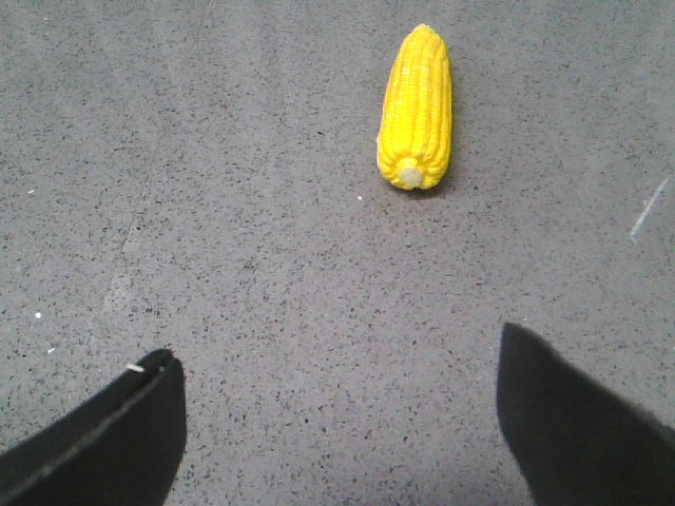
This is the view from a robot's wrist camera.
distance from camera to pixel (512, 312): 31 centimetres
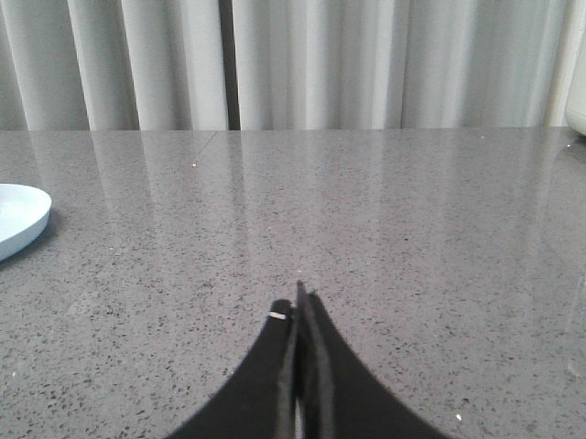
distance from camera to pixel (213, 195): 48 centimetres
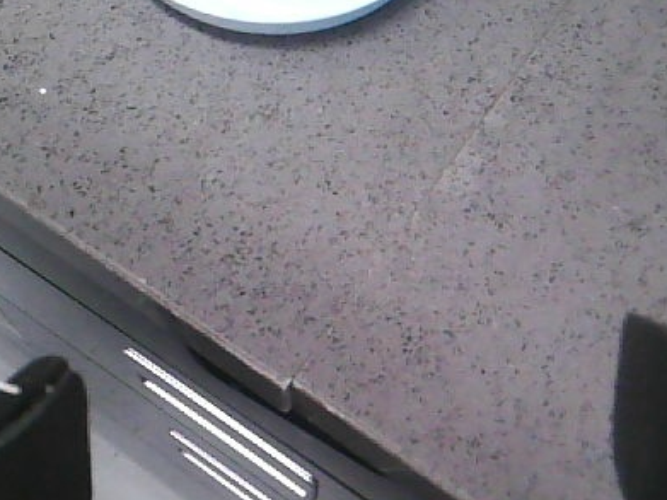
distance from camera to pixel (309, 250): 36 centimetres
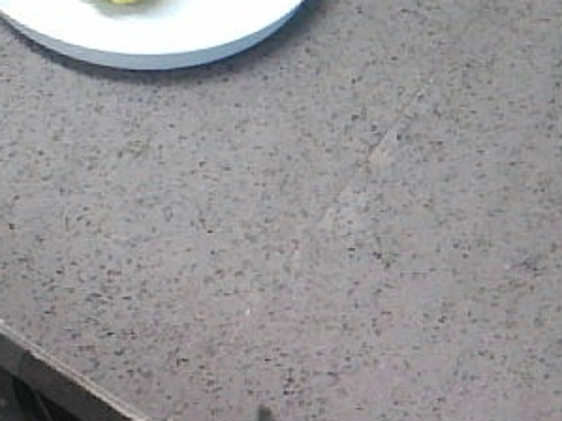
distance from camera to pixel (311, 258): 38 centimetres
